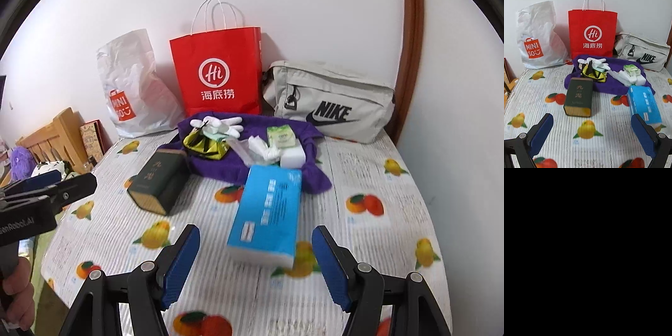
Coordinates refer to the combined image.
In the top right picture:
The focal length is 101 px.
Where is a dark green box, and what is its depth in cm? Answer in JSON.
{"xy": [579, 98], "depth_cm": 28.8}
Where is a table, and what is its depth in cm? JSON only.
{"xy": [593, 153], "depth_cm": 23.4}
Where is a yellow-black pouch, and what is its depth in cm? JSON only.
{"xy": [593, 73], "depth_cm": 42.9}
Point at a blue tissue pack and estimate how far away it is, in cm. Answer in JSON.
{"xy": [643, 103], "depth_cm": 29.0}
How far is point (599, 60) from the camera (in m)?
0.446
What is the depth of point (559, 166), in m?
0.198
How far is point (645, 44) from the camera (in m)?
0.456
